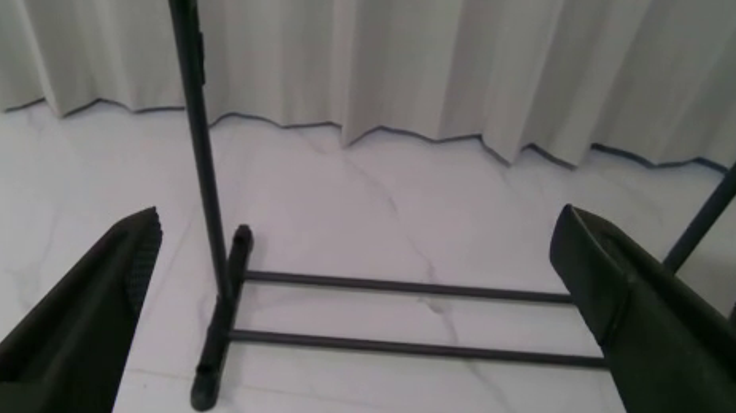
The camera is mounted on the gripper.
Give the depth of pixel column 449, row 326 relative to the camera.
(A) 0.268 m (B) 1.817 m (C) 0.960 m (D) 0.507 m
C
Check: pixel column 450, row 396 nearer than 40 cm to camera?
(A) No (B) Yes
A
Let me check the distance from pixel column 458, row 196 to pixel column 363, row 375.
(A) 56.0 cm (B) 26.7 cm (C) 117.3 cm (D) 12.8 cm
A
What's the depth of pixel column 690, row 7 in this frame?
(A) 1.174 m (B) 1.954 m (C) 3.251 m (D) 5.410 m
A
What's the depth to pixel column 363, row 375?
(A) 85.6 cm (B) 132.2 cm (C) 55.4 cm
A
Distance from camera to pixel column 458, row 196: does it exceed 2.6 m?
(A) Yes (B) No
B
